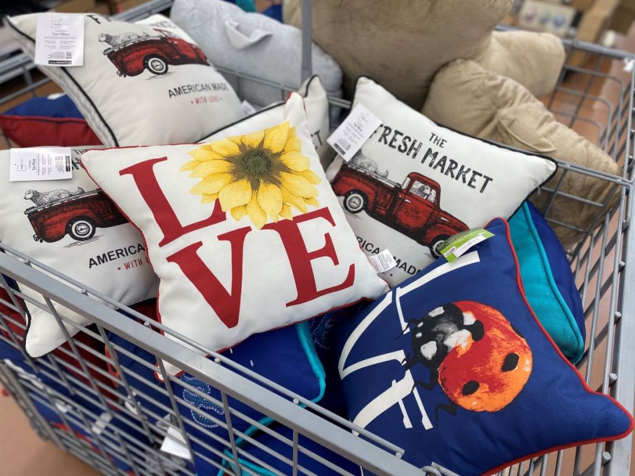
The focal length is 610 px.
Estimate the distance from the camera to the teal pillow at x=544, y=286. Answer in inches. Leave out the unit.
40.6
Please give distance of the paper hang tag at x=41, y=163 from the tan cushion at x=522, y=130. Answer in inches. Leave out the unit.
35.6
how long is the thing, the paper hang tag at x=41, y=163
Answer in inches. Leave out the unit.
4.2
